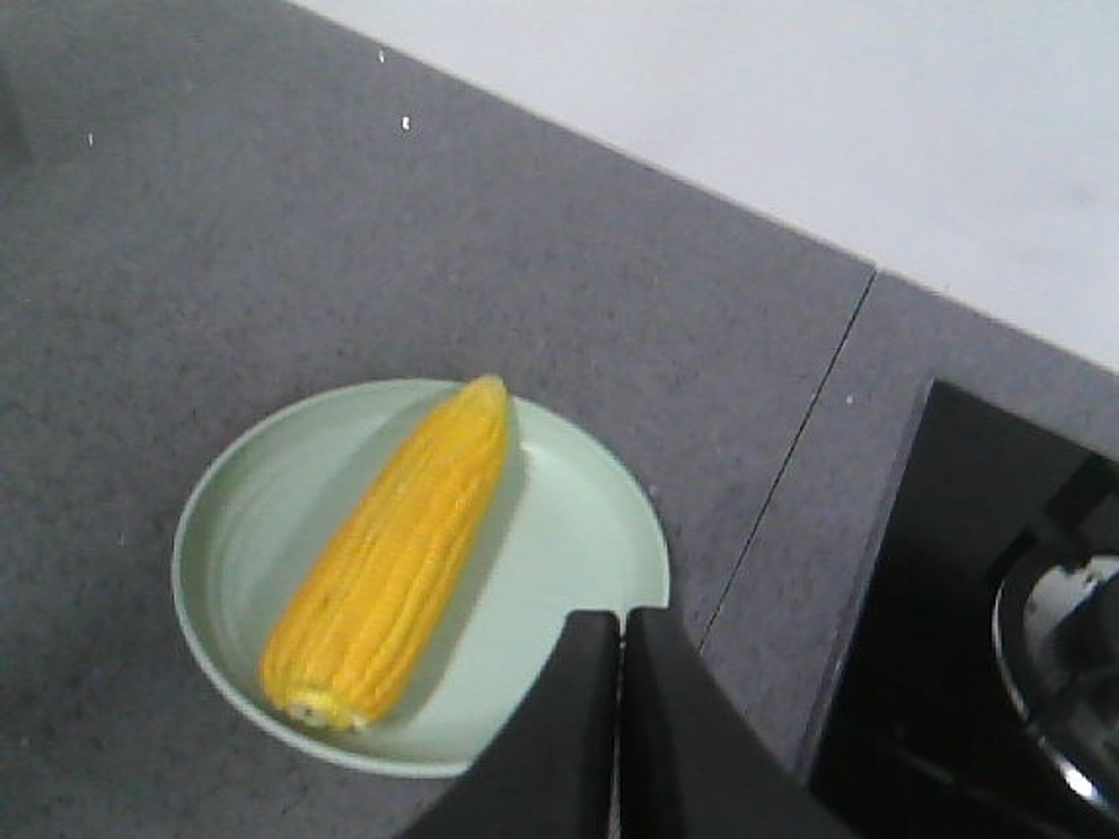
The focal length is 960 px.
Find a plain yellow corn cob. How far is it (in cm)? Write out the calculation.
Location: (349, 640)
Opposite edges: (346, 521), (457, 579)
Size in the image = √((457 − 346)² + (579 − 521)²) = 125 px
Actual size ≈ 4.8 cm
Distance from the camera = focal length × actual size / size in the image = 960 × 4.8 / 125 = 36.9 cm
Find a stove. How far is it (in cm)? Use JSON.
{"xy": [1037, 738], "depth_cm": 42.2}
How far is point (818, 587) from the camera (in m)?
0.457
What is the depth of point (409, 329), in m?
0.508
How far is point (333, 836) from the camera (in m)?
0.327
